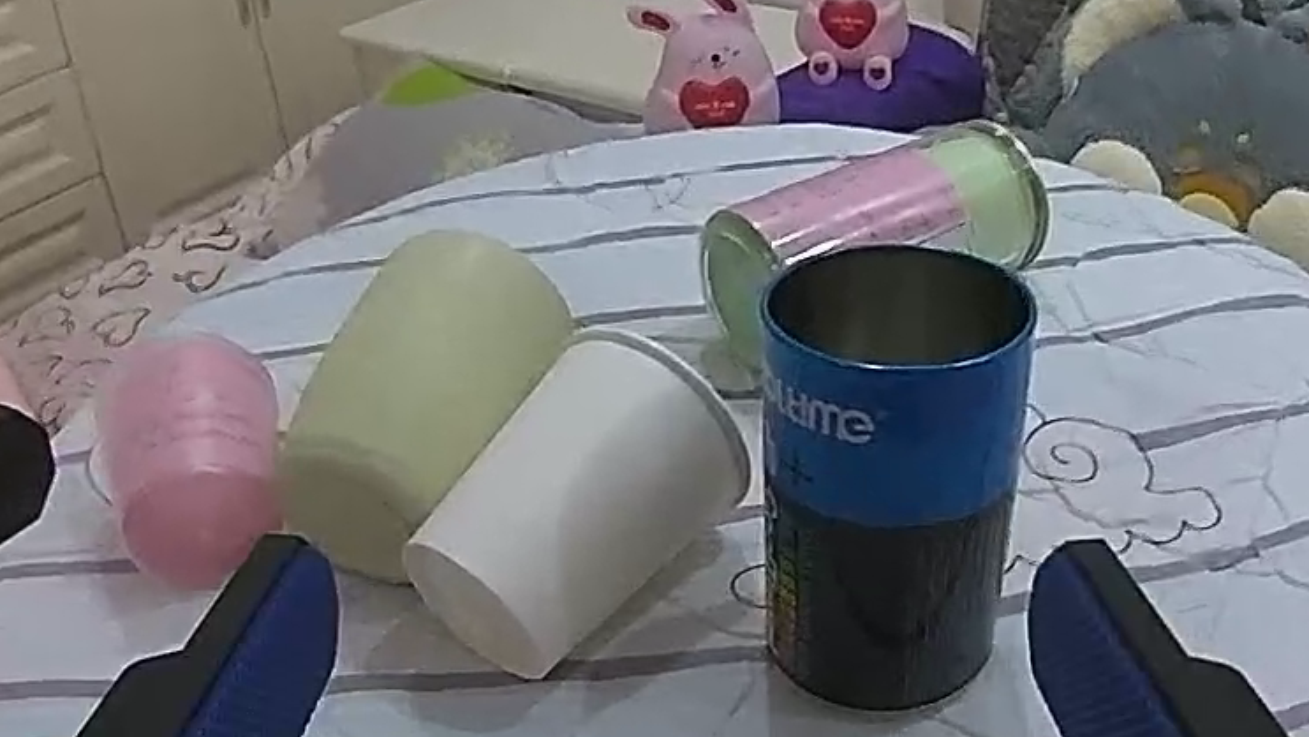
Suppose the white cup at 573,503 and the blue cup at 897,475 trade spots. Would the white cup at 573,503 then be the one farther left in the image?
A) yes
B) no

B)

Which way do you tap the white cup at 573,503, left or right in this view, to open the gap between it and the blue cup at 897,475?
A) left
B) right

A)

